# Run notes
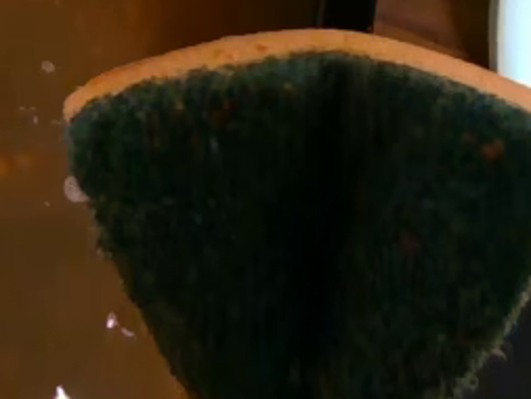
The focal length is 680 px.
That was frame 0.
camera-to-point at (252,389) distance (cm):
6.9
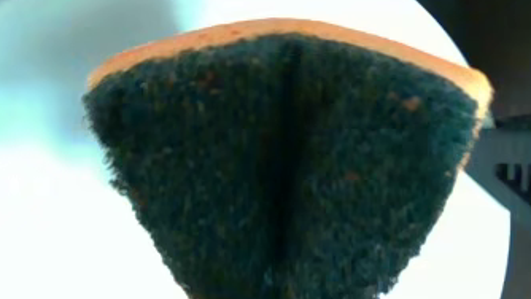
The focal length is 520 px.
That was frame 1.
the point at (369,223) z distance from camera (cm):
6.9
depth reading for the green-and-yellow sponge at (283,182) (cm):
7.0
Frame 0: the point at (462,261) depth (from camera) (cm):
6.6
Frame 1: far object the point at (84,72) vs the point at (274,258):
point at (84,72)
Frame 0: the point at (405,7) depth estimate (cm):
18.2
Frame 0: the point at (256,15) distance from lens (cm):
18.2
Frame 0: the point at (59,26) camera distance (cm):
17.8
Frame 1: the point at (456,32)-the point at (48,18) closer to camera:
point at (48,18)
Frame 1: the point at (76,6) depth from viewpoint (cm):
14.1
